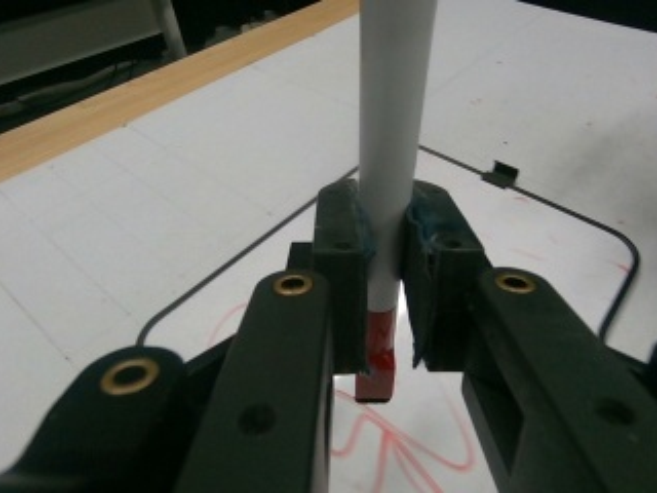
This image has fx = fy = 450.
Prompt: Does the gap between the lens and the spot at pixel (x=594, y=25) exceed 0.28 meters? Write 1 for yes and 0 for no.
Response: 1

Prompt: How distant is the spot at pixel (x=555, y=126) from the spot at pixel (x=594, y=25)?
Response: ~0.204 meters

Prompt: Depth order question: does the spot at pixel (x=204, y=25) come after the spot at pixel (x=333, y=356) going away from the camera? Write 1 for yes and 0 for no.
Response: 1

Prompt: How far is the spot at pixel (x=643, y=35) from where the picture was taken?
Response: 0.401 meters or so.

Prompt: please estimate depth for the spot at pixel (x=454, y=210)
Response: I'd estimate 0.095 meters.

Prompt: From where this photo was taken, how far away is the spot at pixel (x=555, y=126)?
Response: Roughly 0.304 meters.

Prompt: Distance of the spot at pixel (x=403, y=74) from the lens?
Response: I'd estimate 0.081 meters.

